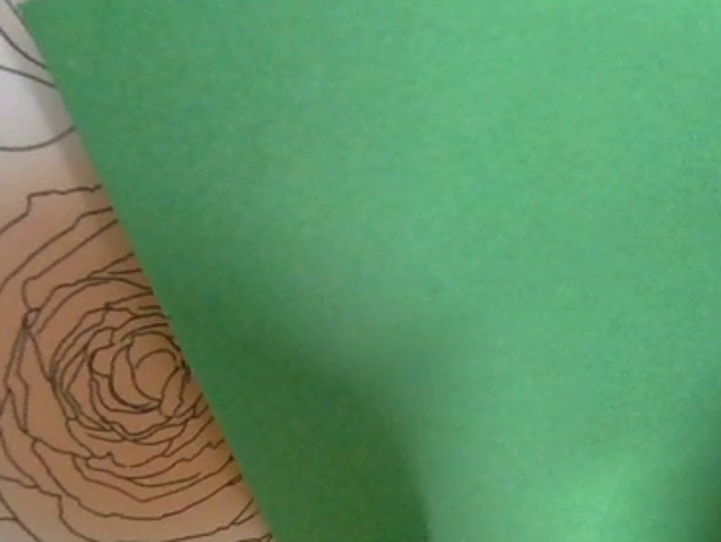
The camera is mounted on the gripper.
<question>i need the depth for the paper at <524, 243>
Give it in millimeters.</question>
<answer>88 mm</answer>
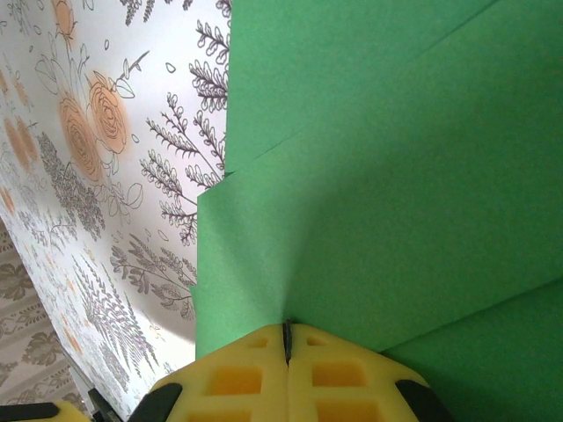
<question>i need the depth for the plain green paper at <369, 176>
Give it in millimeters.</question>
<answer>60 mm</answer>
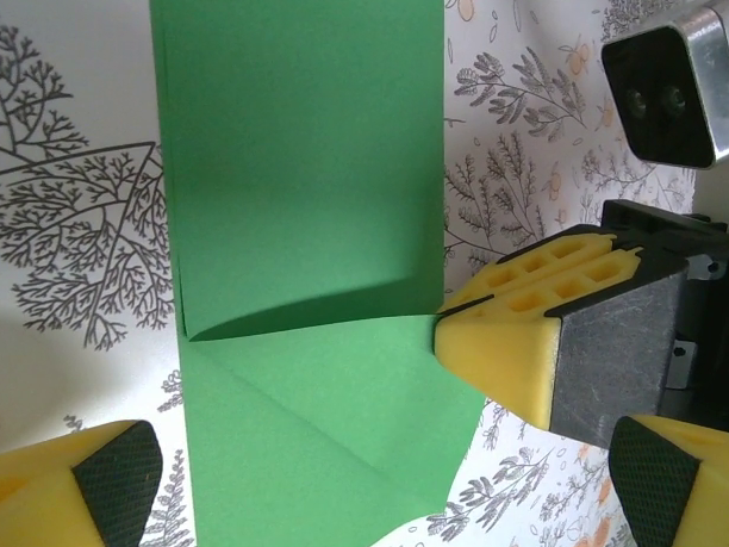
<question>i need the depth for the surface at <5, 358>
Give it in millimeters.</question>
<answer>95 mm</answer>
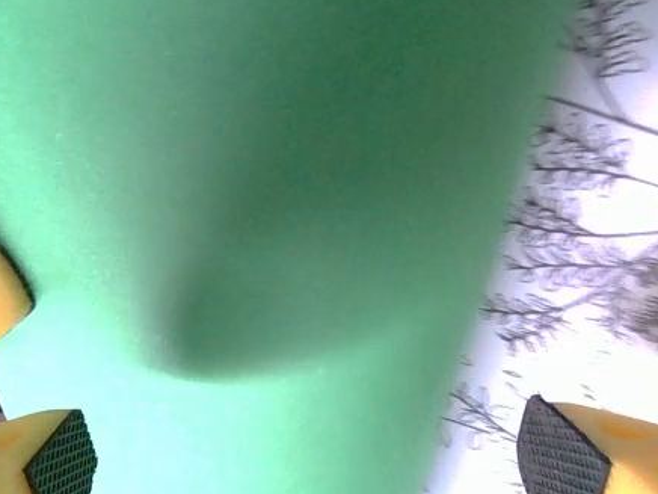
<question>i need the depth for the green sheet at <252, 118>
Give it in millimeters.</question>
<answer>80 mm</answer>
